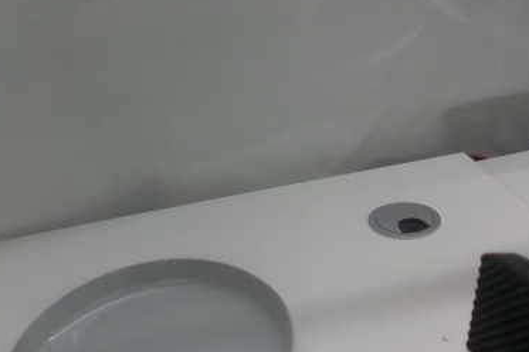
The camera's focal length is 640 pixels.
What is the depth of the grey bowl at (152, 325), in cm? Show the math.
Real span ≈ 18.2 cm
Edges: (31, 323), (291, 323)
Span in pixels = 291 − 31 = 260 px
Depth = focal length × real span / span in pixels = 640 × 18.2 / 260 = 44.8 cm
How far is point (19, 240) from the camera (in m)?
0.610
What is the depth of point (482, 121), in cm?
67.7
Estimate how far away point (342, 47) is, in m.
0.620
